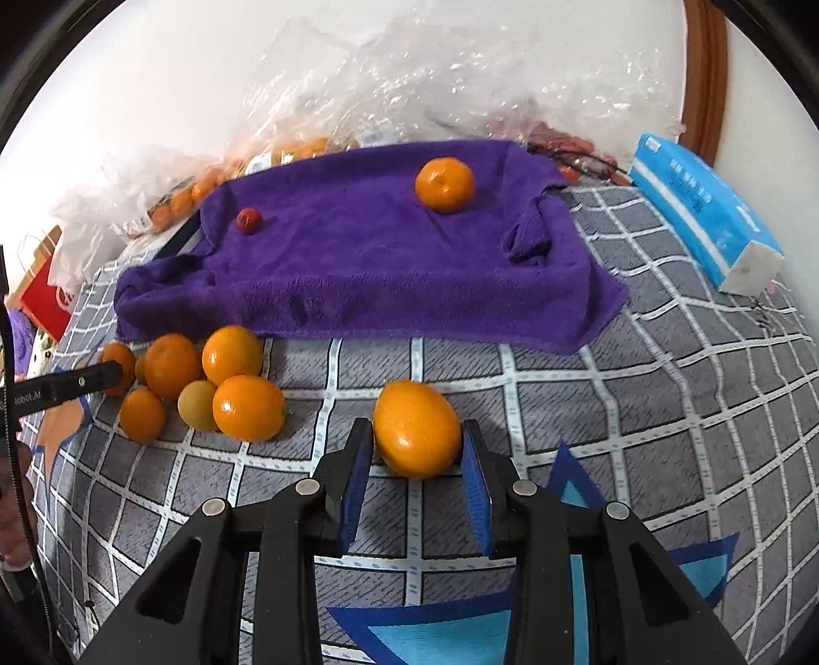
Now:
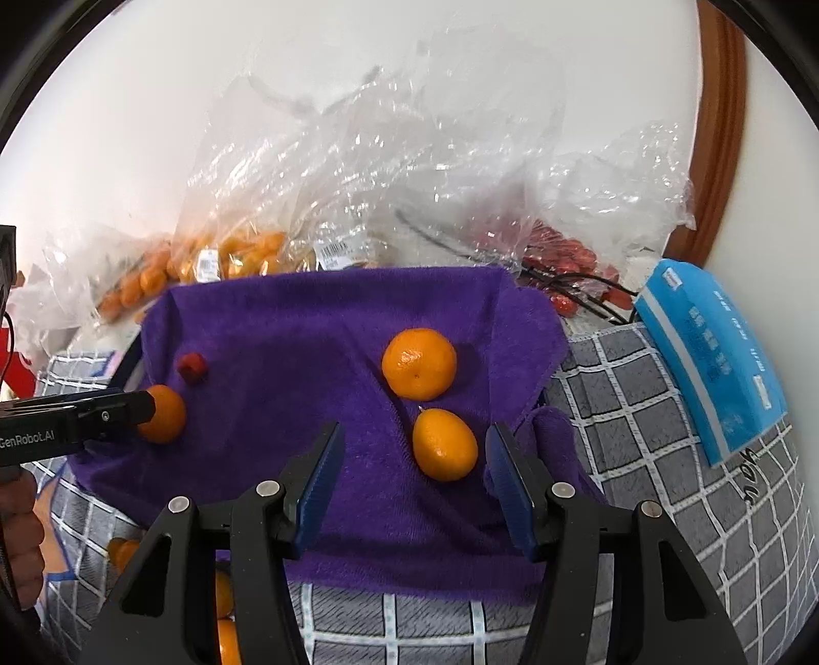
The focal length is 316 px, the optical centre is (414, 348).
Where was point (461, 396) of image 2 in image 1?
[480, 211]
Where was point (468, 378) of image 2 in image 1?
[486, 204]
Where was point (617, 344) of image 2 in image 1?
[614, 195]
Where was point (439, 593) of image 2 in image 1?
[465, 303]
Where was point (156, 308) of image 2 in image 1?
[213, 194]
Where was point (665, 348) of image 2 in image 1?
[657, 200]
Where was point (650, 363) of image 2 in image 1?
[644, 208]
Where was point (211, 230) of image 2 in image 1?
[263, 140]
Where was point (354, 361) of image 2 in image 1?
[391, 198]
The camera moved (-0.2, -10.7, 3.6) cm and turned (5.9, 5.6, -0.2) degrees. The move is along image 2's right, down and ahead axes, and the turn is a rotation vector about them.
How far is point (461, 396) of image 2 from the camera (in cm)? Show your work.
In image 1: (480, 211)
Lens distortion: too large to triangulate
Estimated depth ≈ 19.2 cm
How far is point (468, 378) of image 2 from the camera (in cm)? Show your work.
In image 1: (486, 204)
Lens distortion: too large to triangulate
Estimated depth ≈ 20.1 cm
